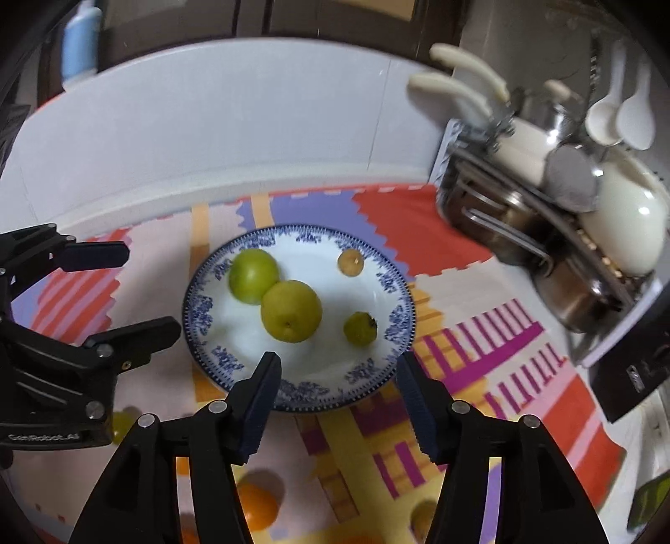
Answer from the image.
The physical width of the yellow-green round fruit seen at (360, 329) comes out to 2.8cm.
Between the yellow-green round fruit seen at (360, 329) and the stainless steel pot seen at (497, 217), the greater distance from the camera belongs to the stainless steel pot.
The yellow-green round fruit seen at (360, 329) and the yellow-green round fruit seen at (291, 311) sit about 5.8cm from each other.
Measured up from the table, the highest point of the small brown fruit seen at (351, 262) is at 2.4cm.
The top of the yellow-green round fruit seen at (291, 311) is 4.5cm above the table.
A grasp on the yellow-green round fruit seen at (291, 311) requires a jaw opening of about 4.7cm.
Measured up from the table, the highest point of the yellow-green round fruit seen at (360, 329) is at 2.6cm.
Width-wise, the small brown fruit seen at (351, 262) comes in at 2.8cm.
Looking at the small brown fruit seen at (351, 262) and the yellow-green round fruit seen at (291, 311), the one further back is the small brown fruit.
